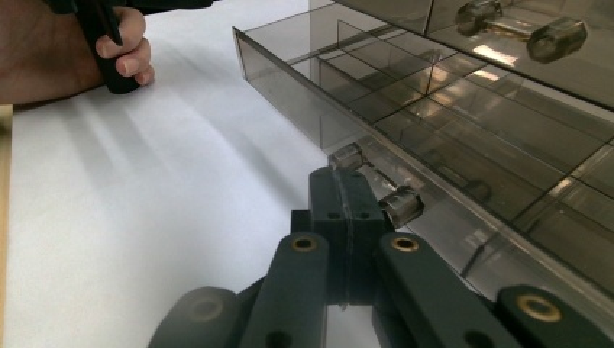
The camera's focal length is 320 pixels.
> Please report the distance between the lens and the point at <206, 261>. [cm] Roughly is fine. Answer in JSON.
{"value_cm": 14}
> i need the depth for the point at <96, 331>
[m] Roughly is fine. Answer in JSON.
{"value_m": 0.12}
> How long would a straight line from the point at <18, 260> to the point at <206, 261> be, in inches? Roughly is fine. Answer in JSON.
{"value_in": 3}
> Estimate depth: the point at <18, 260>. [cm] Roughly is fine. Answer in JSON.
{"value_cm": 14}
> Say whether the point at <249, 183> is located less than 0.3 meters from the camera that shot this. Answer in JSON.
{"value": true}
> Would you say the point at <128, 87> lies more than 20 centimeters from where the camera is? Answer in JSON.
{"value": true}
